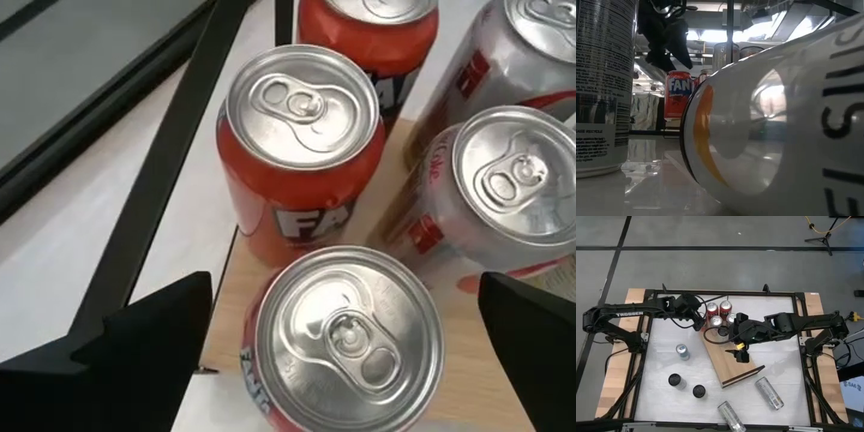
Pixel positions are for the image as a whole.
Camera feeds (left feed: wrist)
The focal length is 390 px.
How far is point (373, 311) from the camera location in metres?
0.11

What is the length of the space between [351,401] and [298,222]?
7.0 cm

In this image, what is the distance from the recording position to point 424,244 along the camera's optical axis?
0.15m

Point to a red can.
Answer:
(342, 336)

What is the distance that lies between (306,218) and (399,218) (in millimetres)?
47

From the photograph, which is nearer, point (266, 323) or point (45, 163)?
point (266, 323)

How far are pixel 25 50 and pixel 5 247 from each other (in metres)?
0.18

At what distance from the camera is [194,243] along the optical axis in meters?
0.29

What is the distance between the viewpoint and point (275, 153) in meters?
0.13

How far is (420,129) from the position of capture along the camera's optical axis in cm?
23.9

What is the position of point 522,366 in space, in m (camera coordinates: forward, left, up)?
(0.085, -0.053, -0.034)

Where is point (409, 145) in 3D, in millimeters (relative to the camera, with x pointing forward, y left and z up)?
(258, -82, 47)

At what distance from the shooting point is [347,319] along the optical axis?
112mm

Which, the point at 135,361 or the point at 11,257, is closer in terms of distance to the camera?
the point at 135,361

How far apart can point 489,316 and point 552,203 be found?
55mm

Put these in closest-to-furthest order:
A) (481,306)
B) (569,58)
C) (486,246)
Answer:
1. (481,306)
2. (486,246)
3. (569,58)

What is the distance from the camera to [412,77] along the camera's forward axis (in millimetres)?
179

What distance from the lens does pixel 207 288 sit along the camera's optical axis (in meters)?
0.10
